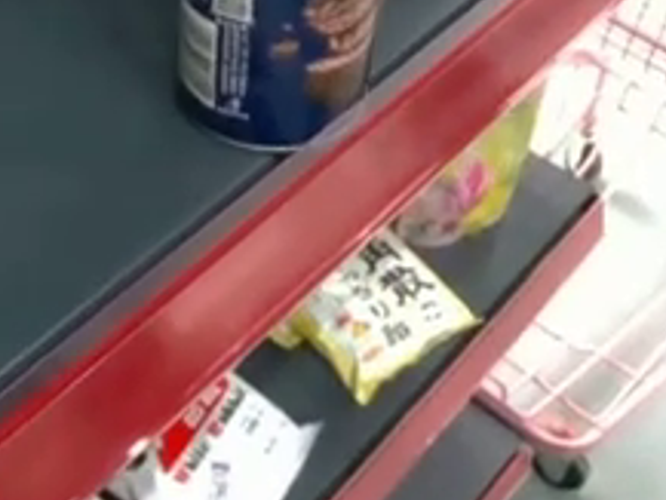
Ranking point (253, 234) and point (406, 81) by depth, the farther comes out as point (406, 81).
Ranking point (575, 207) and point (240, 157) by depth, the farther comes out as point (575, 207).
The estimated depth of point (176, 173) from the camera is 32.6cm.
Relative to the camera, point (228, 7) sits at a depth of 30.3cm.
The depth of point (247, 176) is 32.9cm.
